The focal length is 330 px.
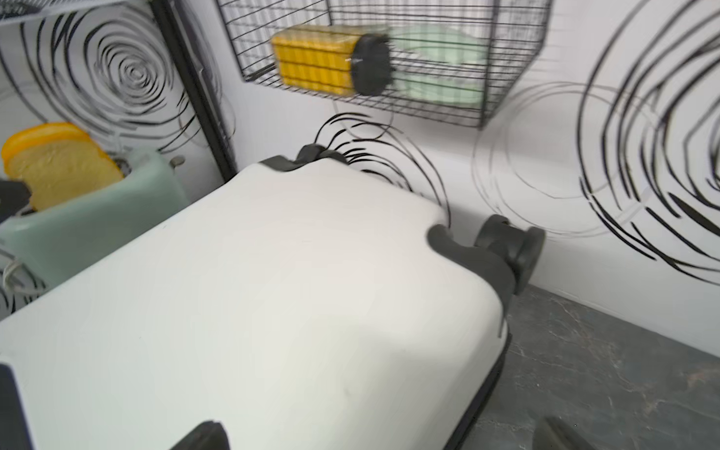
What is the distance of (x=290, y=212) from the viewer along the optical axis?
30.8 centimetres

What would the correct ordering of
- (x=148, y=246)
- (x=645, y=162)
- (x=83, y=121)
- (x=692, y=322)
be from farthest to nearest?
(x=83, y=121), (x=692, y=322), (x=645, y=162), (x=148, y=246)

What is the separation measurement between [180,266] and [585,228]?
451mm

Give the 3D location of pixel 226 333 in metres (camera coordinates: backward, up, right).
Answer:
(-0.217, -0.067, -0.086)

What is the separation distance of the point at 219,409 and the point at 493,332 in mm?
176

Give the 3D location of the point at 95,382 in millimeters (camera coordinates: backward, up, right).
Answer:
(-202, -88, -157)

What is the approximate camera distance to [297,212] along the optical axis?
30.5cm

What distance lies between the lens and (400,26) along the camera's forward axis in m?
0.281

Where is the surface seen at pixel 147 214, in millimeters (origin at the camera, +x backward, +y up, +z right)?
(-542, 13, -331)

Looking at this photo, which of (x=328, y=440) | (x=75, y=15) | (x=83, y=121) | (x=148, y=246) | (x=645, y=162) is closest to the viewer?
(x=328, y=440)

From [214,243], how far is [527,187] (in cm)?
37.6

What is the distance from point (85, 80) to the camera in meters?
0.624

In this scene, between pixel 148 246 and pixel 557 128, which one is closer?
pixel 148 246

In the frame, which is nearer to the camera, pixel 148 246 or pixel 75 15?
pixel 148 246

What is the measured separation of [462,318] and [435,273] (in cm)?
3.7

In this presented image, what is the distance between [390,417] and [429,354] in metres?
0.042

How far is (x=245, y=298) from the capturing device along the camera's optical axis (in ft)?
0.779

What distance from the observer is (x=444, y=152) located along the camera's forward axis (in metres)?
0.482

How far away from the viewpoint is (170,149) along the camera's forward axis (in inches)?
29.82

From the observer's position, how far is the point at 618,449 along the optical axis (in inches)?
12.22

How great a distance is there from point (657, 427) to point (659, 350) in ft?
0.328

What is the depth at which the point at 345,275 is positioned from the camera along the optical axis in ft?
0.796

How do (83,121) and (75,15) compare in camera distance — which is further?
(83,121)
